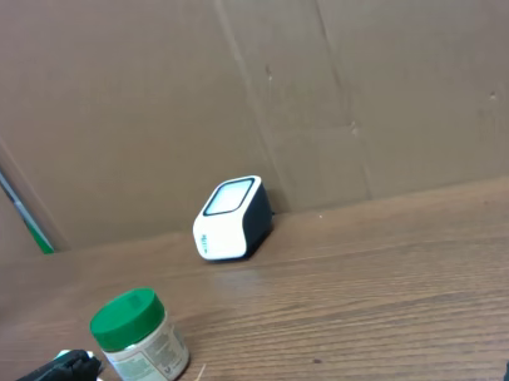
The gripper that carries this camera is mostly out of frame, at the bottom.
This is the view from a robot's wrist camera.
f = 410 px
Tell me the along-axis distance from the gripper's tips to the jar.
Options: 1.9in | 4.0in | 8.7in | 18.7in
8.7in
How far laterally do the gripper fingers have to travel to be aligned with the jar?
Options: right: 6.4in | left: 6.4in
left: 6.4in
